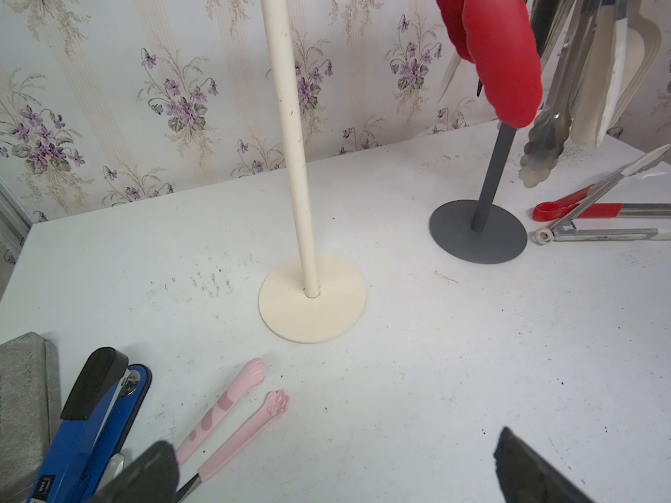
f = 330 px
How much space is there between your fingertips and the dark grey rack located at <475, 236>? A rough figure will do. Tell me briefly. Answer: The fingertips are 449 mm from the dark grey rack located at <475, 236>.
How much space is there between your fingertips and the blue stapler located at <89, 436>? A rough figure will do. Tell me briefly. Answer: The fingertips are 298 mm from the blue stapler located at <89, 436>.
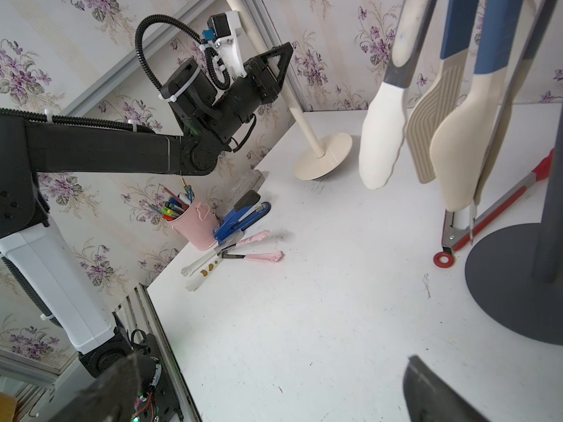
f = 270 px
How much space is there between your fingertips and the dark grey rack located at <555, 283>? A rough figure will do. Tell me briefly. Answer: The fingertips are 363 mm from the dark grey rack located at <555, 283>.
